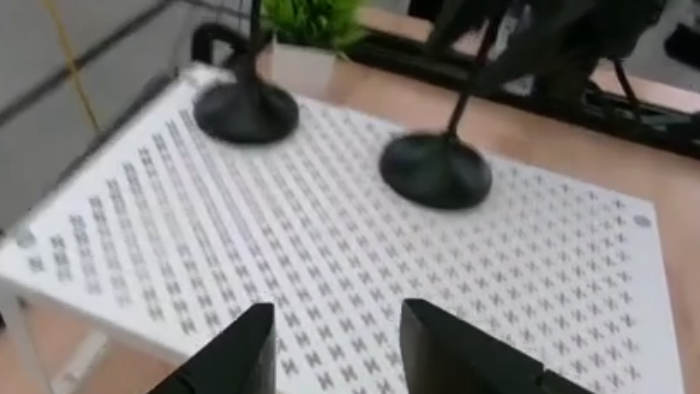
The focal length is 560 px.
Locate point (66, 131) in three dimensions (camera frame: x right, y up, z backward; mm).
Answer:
(-992, 233, -1845)

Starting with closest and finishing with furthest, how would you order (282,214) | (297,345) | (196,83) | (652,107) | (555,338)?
(297,345), (555,338), (282,214), (196,83), (652,107)

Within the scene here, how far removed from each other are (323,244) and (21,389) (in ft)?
0.735

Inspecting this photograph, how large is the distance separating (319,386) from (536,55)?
183 millimetres

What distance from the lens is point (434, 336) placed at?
0.289 ft

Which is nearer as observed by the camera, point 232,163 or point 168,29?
point 232,163

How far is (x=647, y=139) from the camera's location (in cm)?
70.0

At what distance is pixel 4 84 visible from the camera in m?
1.984

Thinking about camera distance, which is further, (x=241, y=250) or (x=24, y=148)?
(x=24, y=148)

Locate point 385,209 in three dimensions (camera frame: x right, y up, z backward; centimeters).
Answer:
(1.9, -0.8, -31.7)

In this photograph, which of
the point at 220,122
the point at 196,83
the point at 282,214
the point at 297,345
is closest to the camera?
the point at 297,345

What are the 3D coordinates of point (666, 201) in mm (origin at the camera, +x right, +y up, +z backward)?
(329, -6, -624)

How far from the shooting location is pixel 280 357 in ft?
0.763

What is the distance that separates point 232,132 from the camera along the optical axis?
332 mm

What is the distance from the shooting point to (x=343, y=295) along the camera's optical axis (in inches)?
10.40

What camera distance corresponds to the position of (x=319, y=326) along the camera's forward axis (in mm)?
248

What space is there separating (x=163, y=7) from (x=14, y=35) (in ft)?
2.325

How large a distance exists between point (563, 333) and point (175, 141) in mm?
234

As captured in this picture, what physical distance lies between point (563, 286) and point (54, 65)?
2.322 m

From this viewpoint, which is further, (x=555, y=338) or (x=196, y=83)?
(x=196, y=83)

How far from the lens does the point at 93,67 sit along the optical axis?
2.176 m

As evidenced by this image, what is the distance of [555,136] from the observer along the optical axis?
686 mm

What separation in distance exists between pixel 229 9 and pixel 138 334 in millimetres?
2776
